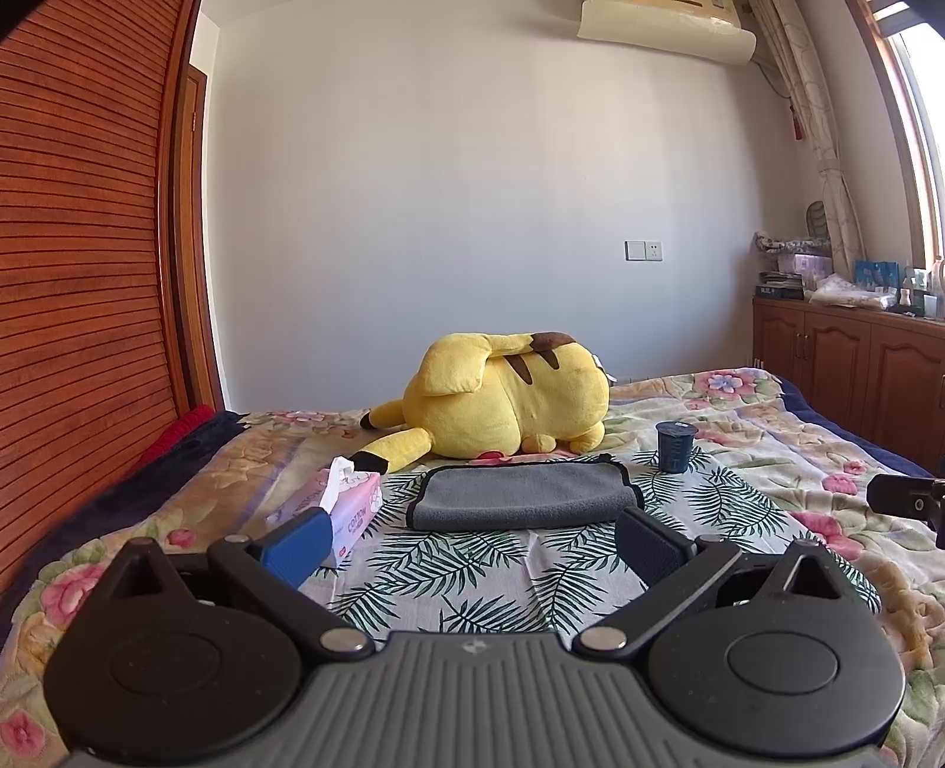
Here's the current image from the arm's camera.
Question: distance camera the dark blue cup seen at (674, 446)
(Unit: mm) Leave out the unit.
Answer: 622

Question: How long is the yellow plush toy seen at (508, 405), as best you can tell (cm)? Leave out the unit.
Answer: 38.5

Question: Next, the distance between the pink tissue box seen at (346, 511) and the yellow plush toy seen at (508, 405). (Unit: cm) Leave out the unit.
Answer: 39.5

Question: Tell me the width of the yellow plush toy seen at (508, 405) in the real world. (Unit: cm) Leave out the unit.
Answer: 21.5

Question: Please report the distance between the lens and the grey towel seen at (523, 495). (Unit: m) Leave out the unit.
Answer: 0.595

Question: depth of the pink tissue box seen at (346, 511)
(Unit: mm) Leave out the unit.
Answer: 486

